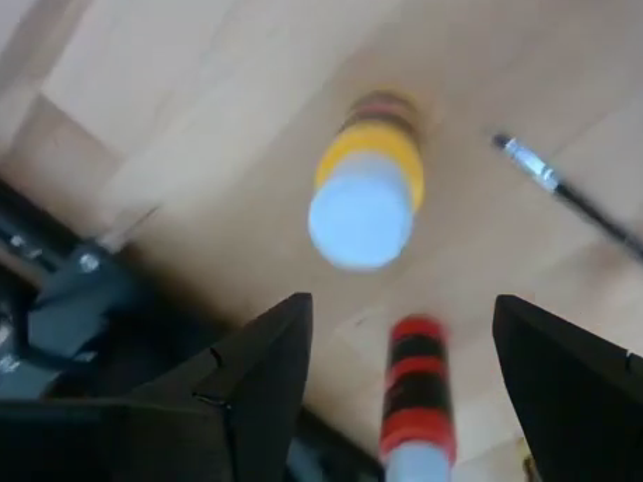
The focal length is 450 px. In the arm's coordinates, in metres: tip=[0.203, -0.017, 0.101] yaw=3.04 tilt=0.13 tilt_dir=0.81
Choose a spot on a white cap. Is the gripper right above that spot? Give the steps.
White cap: at (360, 209)
Where the gripper would land: (401, 169)
Gap right in the image: about -0.011 m
Gap up in the image: about 0.021 m (as if seen from straight overhead; perspective puts the point's pixel below the landing spot)
Image right, in the arm's axes = (cos(yaw), sin(yaw)) = (cos(3.04), sin(3.04)) = (-0.995, 0.101)
Image up, in the arm's axes = (-sin(yaw), cos(yaw)) = (-0.101, -0.995)
Move = gap right * image right + gap up * image up = -0.011 * (-0.995, 0.101) + 0.021 * (-0.101, -0.995) = (0.009, -0.022) m
New position = tip + move = (0.203, -0.017) + (0.009, -0.022) = (0.212, -0.039) m
Length of the move = sqrt(0.009^2 + (-0.022)^2) = 0.024 m
Lined up (within 0.02 m)? 0.024 >= 0.02, so no
